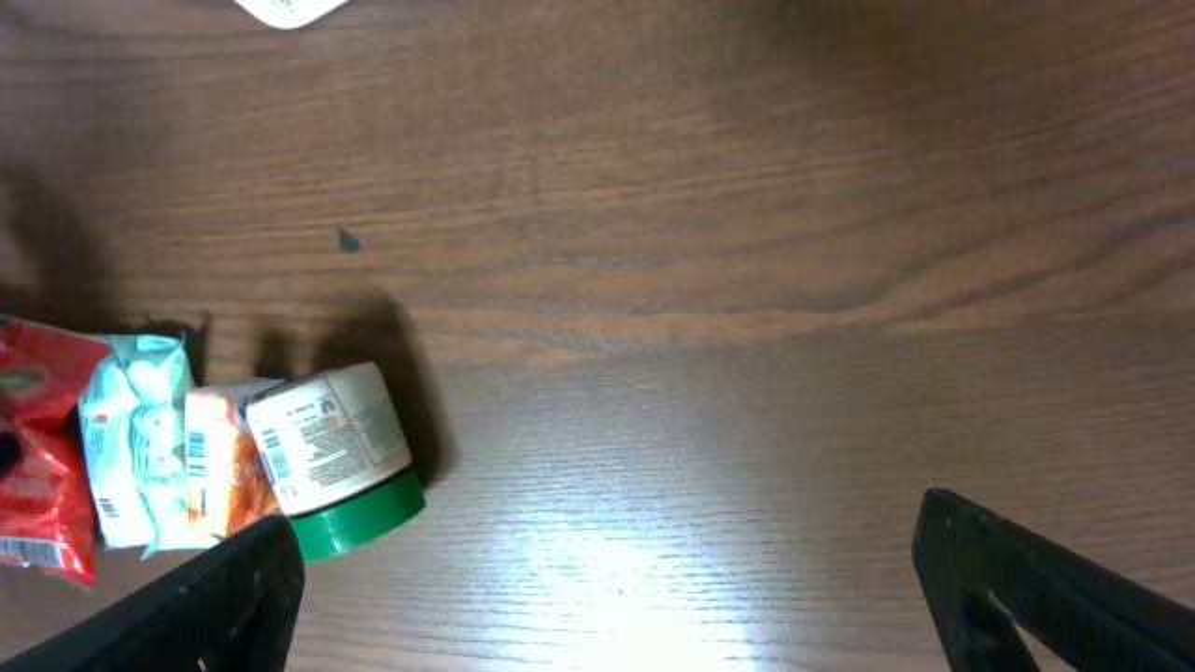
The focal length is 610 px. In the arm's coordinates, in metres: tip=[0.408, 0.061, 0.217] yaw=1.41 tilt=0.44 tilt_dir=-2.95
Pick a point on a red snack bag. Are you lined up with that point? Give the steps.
Red snack bag: at (51, 357)
Going straight down, the gripper lands at: (664, 394)
Gap right in the picture ≈ -0.345 m
Gap up in the picture ≈ 0.017 m
Picture right, in the arm's axes = (cos(yaw), sin(yaw)) = (cos(1.41), sin(1.41)) = (0.160, 0.987)
Picture up, in the arm's axes = (-sin(yaw), cos(yaw)) = (-0.987, 0.160)
Move = gap right * picture right + gap up * picture up = -0.345 * (0.160, 0.987) + 0.017 * (-0.987, 0.160) = (-0.072, -0.338) m
New position = tip + move = (0.408, 0.061) + (-0.072, -0.338) = (0.336, -0.277) m
Length of the move = sqrt((-0.072)^2 + (-0.338)^2) = 0.346 m
Lined up (within 0.02 m)? 0.346 >= 0.02, so no
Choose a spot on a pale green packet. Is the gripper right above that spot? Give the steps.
Pale green packet: at (131, 407)
Going straight down, the gripper lands at: (664, 394)
Gap right in the picture ≈ -0.300 m
Gap up in the picture ≈ -0.011 m
Picture right, in the arm's axes = (cos(yaw), sin(yaw)) = (cos(1.41), sin(1.41)) = (0.160, 0.987)
Picture up, in the arm's axes = (-sin(yaw), cos(yaw)) = (-0.987, 0.160)
Move = gap right * picture right + gap up * picture up = -0.300 * (0.160, 0.987) + (-0.011) * (-0.987, 0.160) = (-0.037, -0.298) m
New position = tip + move = (0.408, 0.061) + (-0.037, -0.298) = (0.371, -0.237) m
Length of the move = sqrt((-0.037)^2 + (-0.298)^2) = 0.300 m
Lined up (within 0.02 m)? 0.300 >= 0.02, so no
